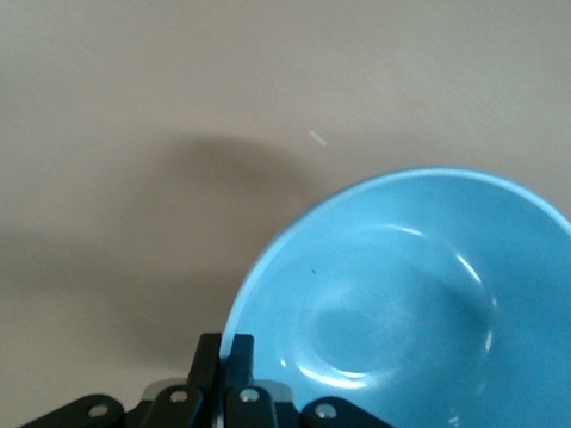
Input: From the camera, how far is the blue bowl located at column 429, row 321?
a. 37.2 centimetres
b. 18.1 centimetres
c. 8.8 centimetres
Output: b
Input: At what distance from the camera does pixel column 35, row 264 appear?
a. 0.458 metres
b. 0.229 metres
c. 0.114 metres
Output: b
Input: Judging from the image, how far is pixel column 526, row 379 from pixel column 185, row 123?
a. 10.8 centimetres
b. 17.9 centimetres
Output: b
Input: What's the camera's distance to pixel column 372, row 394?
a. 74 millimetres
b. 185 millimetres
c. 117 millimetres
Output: b
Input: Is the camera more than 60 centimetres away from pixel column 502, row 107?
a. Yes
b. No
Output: b
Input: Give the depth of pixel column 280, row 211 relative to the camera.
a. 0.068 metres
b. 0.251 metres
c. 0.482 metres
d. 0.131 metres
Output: b
